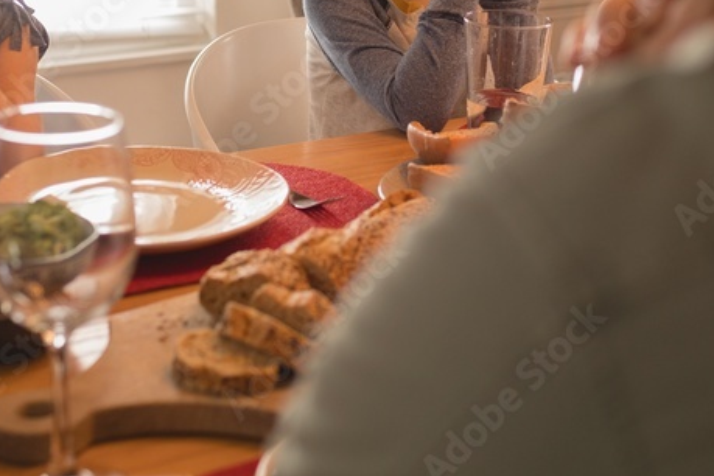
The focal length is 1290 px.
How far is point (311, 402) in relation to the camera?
0.48m

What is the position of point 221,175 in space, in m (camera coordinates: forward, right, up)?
(1.49, -0.16, 0.07)

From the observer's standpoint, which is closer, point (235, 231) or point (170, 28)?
point (235, 231)

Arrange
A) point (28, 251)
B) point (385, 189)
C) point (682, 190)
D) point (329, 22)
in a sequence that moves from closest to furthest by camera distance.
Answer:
point (682, 190)
point (28, 251)
point (385, 189)
point (329, 22)

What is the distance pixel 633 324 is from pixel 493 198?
0.21 feet

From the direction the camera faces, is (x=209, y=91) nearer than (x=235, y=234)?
No

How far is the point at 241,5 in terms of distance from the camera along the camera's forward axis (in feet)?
12.3

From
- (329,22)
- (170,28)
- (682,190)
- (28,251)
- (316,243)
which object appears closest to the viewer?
(682,190)

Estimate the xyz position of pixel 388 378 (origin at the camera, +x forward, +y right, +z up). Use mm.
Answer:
(459, 11, -49)

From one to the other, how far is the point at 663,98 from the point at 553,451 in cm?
12

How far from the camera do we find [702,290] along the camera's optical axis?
0.42 meters

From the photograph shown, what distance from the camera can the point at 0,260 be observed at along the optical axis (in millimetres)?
827

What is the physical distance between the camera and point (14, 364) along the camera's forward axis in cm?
106

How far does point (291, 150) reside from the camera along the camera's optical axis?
170 cm

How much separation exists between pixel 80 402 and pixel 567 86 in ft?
2.95

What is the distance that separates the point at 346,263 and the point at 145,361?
0.19 metres

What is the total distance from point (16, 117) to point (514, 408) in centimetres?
59

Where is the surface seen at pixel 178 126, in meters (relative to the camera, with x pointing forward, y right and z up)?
(3.77, -0.52, 0.33)

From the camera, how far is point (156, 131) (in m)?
3.72

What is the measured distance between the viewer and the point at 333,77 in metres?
2.16

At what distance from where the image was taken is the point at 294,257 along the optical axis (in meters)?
1.10

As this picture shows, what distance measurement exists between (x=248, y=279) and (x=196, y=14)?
275 cm

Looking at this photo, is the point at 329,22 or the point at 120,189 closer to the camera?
the point at 120,189
